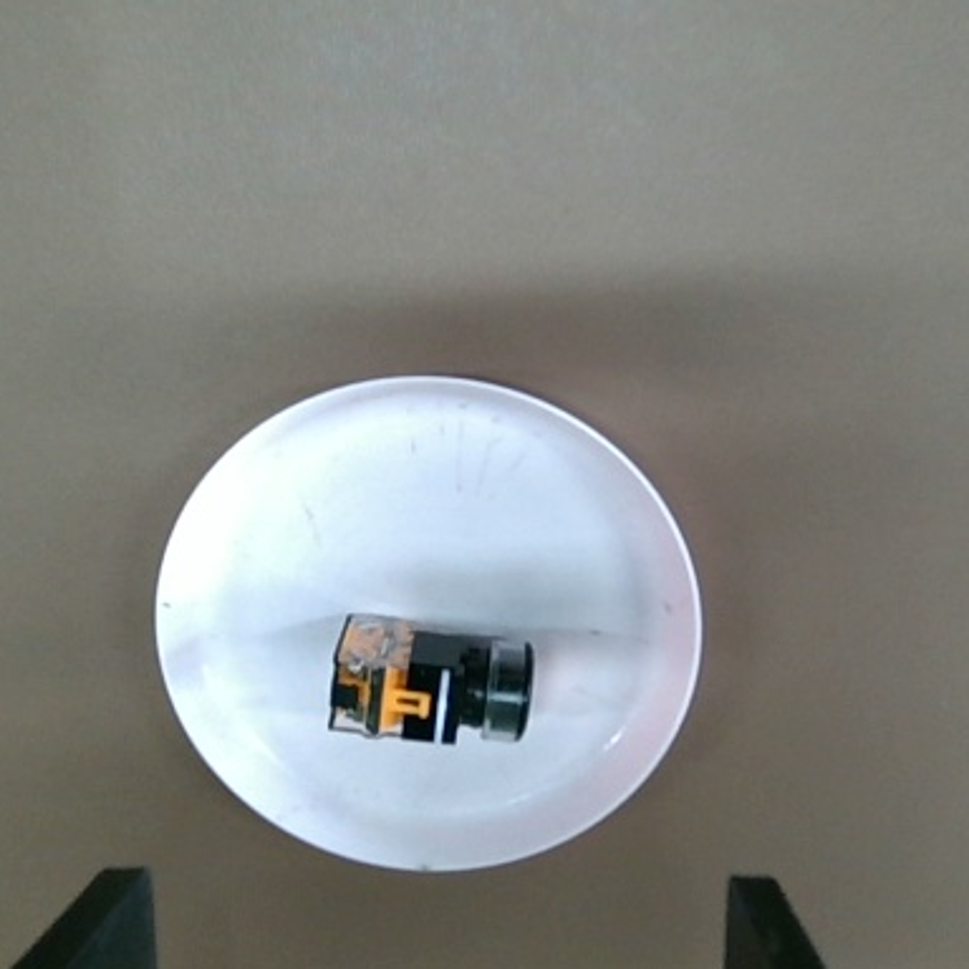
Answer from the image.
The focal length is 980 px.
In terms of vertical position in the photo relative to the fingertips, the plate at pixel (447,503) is further up.
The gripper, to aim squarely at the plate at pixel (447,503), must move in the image up.
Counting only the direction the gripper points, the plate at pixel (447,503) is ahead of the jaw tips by 17.6 centimeters.
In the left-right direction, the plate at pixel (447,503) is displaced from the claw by 1.0 centimeters to the left.
